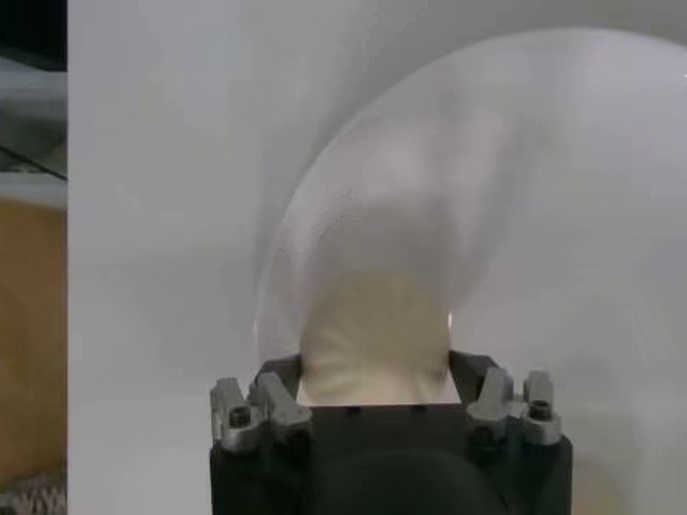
Q1. Estimate how far from the lens point [449, 168] is. Use cm. Answer in JSON.
A1. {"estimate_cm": 25}

Q2. Judging from the image, how far is point [449, 168] from point [647, 437] (cm)? Answer in JSON.
A2. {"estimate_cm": 19}

Q3. How far into the scene is point [326, 374], counting from the camera (cm)? Answer in JSON.
A3. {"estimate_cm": 23}

